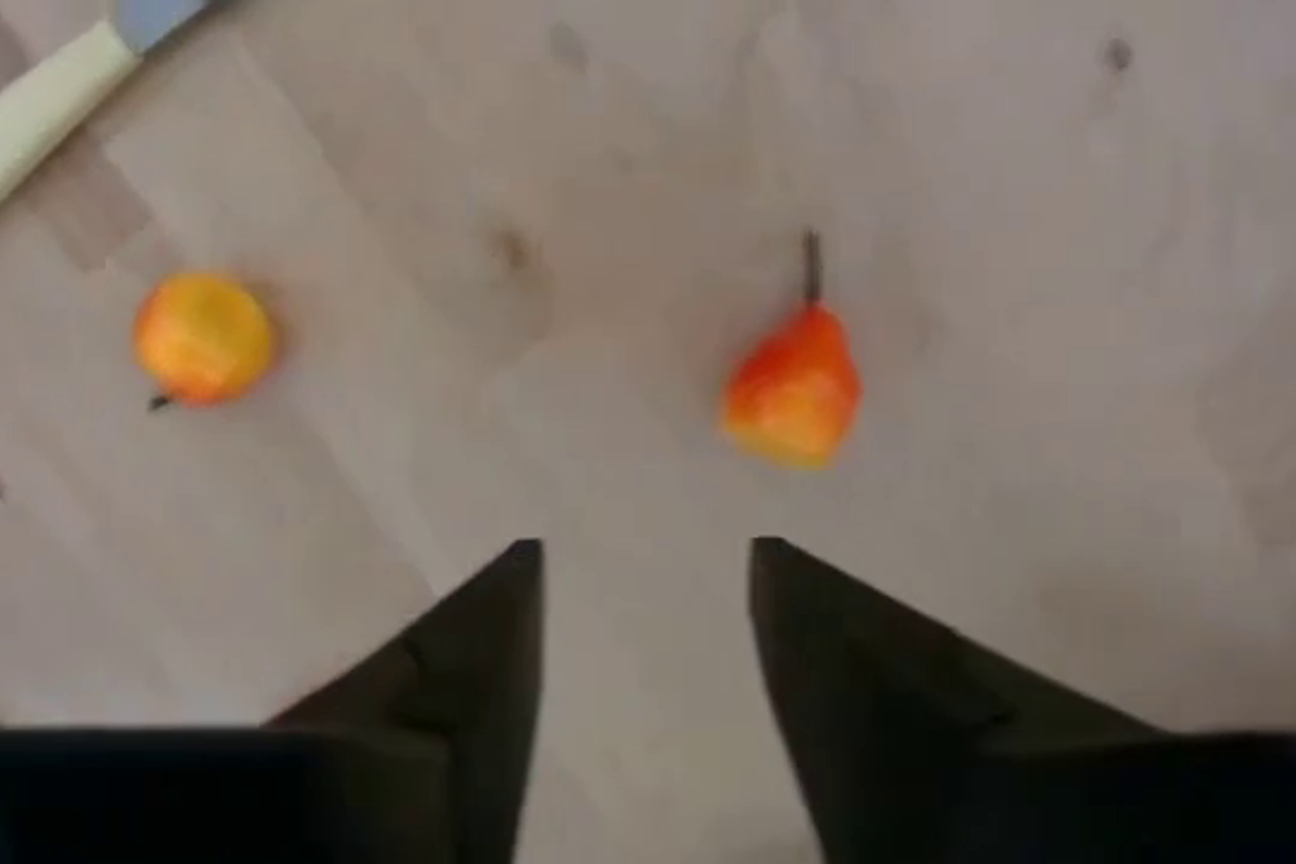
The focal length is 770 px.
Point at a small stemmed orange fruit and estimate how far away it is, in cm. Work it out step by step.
Location: (207, 339)
Edges: (133, 345), (271, 331)
Apparent size = √((271 − 133)² + (345 − 331)²) = 139 px
Real size ≈ 3.1 cm
Depth = focal length × real size / apparent size = 770 × 3.1 / 139 = 17.2 cm
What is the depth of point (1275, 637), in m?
0.196
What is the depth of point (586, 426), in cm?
20.1
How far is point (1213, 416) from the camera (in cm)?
18.0
